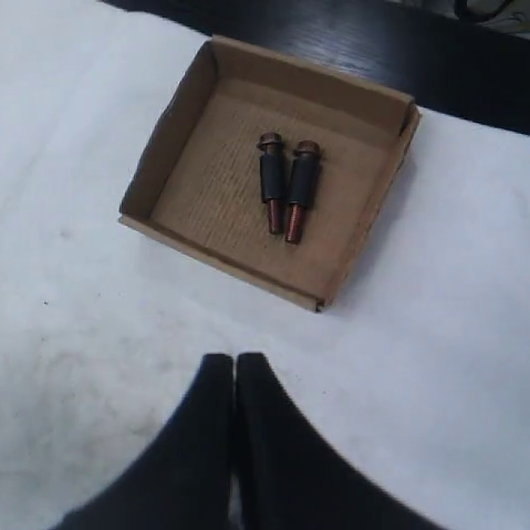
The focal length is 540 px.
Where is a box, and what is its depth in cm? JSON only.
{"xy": [221, 260], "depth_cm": 36.5}
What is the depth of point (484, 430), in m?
0.34
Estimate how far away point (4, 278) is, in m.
0.43
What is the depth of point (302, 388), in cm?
36.7
